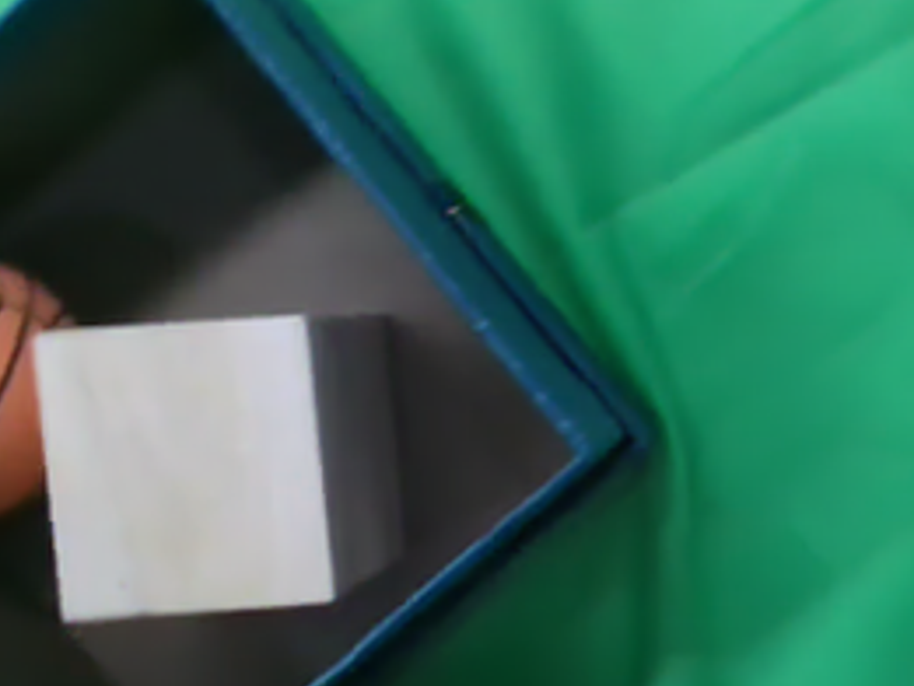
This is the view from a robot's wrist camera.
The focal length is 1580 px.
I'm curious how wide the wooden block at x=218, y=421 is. ~76 mm.
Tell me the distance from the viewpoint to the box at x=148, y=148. ~387 mm.
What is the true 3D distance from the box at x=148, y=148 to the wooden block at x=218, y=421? ~95 mm.
